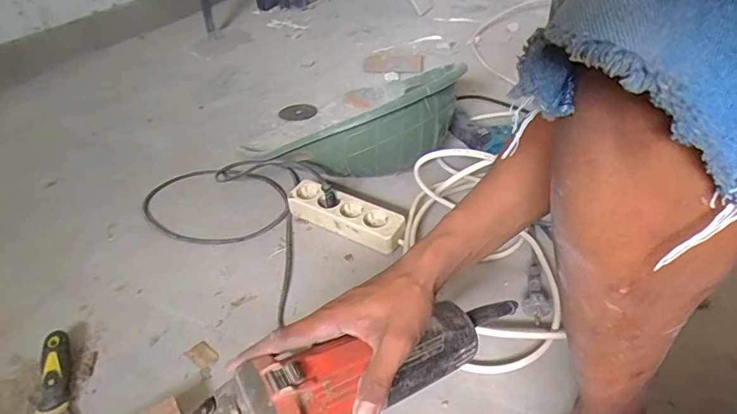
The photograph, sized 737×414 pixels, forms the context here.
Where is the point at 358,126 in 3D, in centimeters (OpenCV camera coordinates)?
(-1.7, -12.7, 74.0)

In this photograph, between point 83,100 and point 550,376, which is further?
point 83,100

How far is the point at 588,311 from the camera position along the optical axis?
0.942ft

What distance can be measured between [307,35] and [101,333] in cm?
115.7

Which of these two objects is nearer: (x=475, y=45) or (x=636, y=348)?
(x=636, y=348)

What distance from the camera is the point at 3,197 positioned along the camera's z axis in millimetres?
815

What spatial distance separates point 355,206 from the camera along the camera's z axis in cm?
76.1

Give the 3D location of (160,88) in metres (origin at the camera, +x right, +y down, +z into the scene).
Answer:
(-0.502, -0.285, 1.128)

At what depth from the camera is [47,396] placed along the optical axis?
516 millimetres

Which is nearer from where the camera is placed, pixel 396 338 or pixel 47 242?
pixel 396 338

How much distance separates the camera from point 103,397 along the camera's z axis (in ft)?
1.759

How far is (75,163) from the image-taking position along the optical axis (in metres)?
0.892

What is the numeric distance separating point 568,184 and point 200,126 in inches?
36.63

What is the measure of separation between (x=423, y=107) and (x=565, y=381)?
1.487 ft

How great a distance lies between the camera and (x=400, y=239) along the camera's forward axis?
723 millimetres

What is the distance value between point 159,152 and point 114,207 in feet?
0.564

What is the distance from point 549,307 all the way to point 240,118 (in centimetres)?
75.8

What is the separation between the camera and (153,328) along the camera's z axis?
61.3 cm

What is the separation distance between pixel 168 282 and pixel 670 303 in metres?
0.615

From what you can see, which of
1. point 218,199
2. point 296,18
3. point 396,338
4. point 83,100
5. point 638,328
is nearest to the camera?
point 638,328

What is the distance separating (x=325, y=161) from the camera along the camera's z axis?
2.584 ft

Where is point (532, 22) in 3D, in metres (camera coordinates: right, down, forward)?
(0.540, -0.607, 1.537)

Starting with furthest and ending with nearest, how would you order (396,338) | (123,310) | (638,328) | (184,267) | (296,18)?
(296,18)
(184,267)
(123,310)
(396,338)
(638,328)
